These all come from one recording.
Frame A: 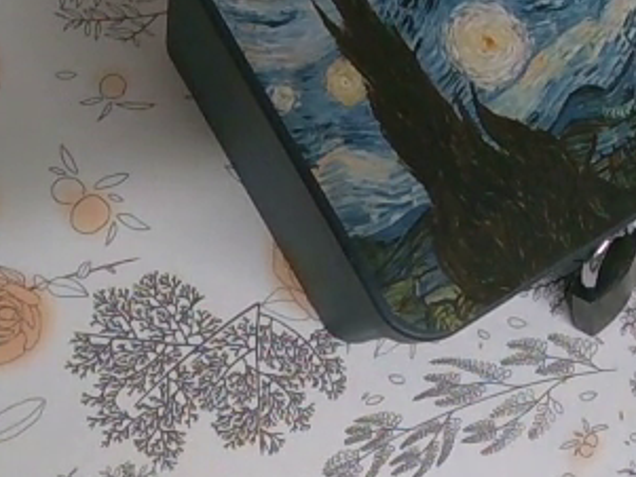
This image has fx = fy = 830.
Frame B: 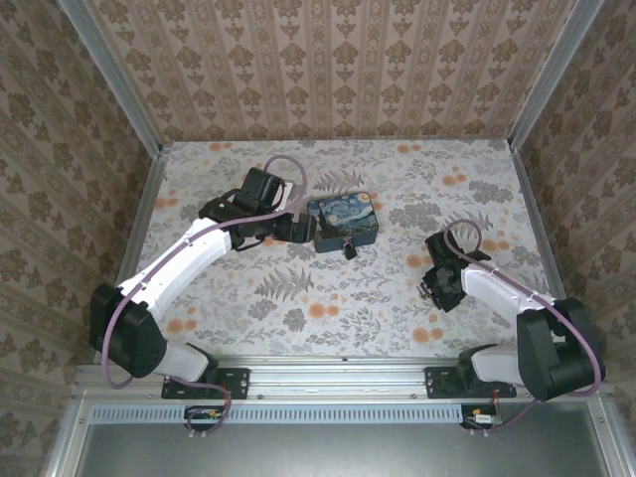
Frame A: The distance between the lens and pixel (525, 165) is 211 millimeters.
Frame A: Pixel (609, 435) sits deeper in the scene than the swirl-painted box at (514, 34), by 66 millimeters.
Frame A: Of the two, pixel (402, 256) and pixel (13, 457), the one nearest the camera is pixel (402, 256).
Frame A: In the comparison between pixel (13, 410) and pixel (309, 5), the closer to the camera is pixel (309, 5).
